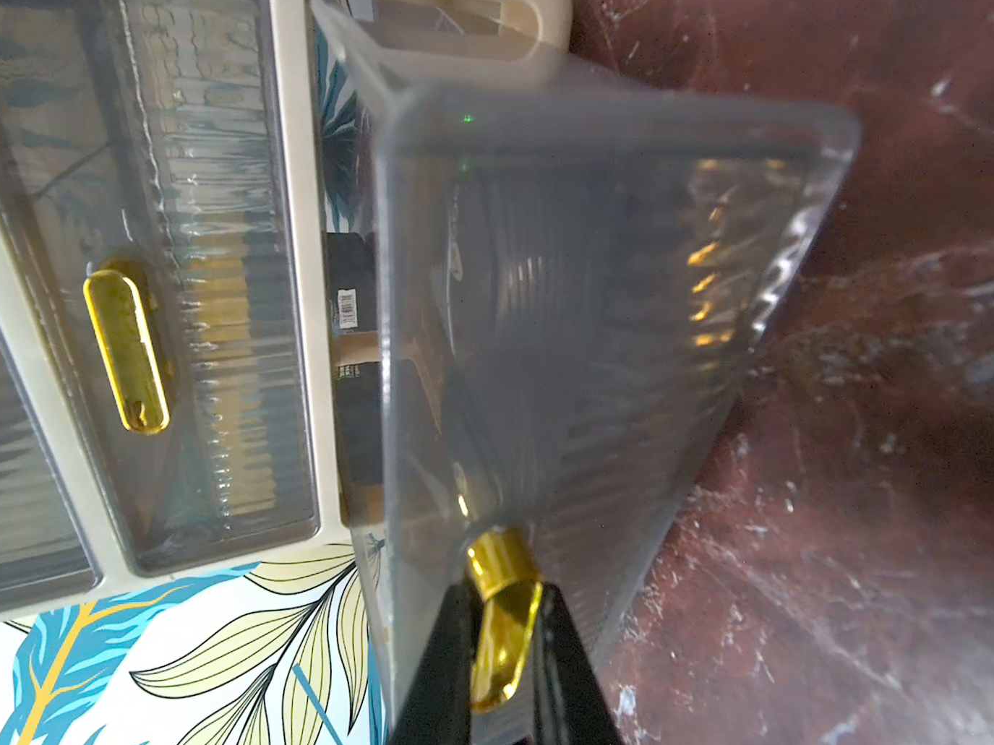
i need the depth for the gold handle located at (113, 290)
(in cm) 14.4 cm
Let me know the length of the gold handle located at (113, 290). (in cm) 5.7 cm
